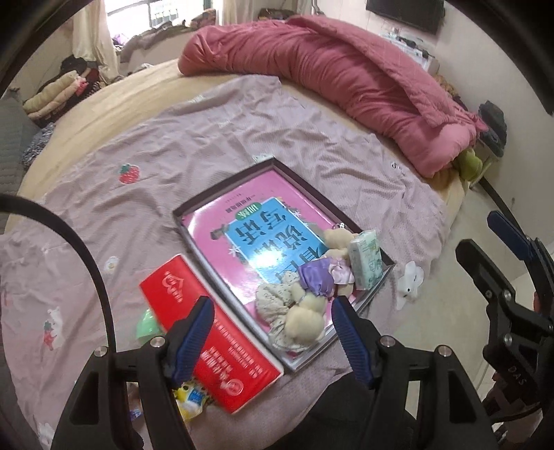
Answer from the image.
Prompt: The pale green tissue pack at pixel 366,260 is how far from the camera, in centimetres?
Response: 27.3 centimetres

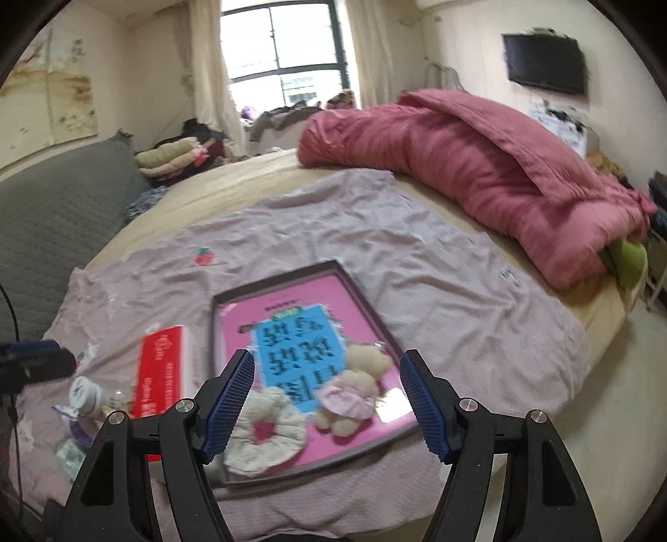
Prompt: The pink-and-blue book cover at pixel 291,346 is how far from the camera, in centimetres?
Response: 34.1 centimetres

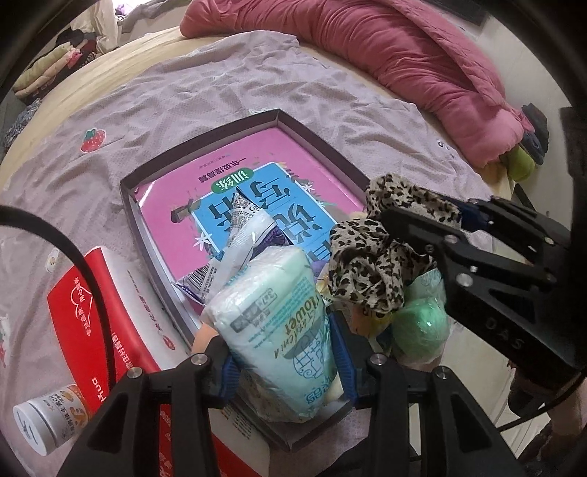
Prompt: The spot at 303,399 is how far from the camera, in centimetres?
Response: 8.8 centimetres

